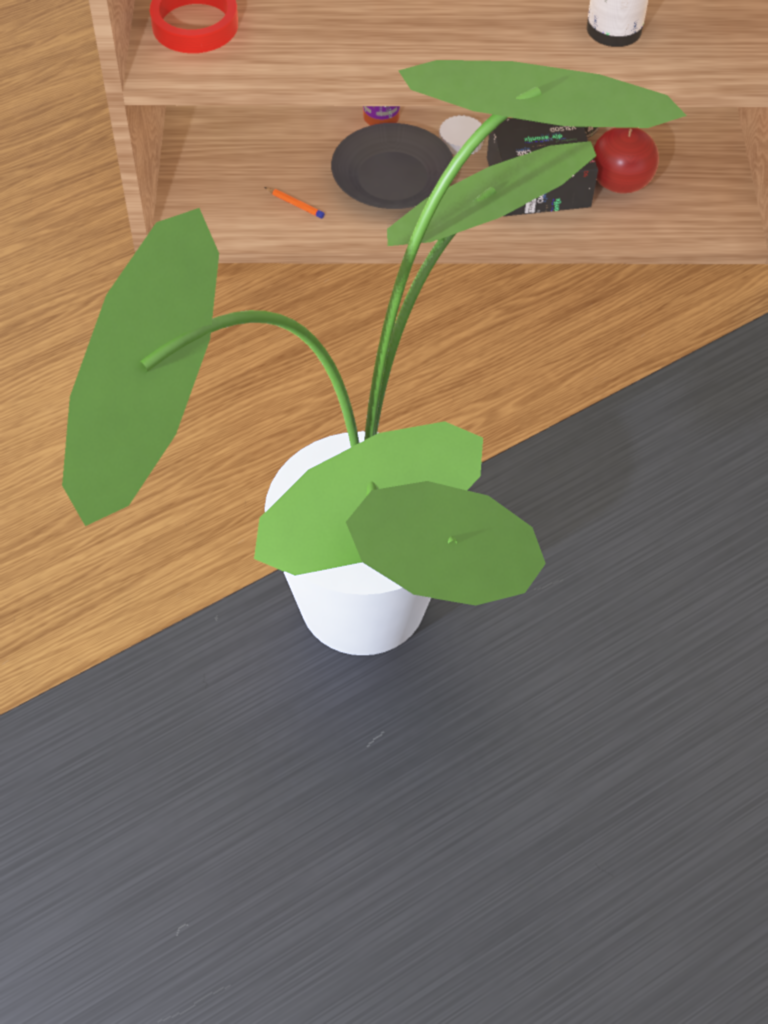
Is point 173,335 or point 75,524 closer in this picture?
point 173,335

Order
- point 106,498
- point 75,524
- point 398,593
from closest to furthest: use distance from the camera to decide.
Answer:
point 106,498 < point 398,593 < point 75,524

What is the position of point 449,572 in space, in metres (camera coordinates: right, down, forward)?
(0.023, 0.021, 0.515)

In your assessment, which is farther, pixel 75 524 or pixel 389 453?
pixel 75 524

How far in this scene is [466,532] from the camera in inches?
20.50

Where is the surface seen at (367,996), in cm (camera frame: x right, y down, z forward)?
(-0.7, 19.2, 57.6)

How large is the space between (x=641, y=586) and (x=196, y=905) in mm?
250

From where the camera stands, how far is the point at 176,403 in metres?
0.437

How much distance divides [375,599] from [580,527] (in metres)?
0.145

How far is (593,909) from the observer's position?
0.597 meters

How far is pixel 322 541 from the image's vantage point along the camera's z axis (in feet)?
1.700

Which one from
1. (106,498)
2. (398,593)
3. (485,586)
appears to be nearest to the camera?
(106,498)

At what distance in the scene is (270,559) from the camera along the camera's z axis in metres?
0.513

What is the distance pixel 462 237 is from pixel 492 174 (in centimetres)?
126.6

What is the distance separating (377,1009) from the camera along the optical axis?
0.573 meters

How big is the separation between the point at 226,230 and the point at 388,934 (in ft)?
4.325

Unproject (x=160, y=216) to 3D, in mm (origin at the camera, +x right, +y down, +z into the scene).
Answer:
(-276, -365, 1799)

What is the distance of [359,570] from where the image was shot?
0.599m

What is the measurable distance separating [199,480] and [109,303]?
3.918 ft

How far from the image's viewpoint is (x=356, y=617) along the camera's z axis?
2.026ft

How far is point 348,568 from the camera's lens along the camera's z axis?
59.9 centimetres

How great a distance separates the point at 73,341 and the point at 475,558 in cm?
126.8

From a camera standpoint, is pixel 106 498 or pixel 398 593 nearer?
pixel 106 498
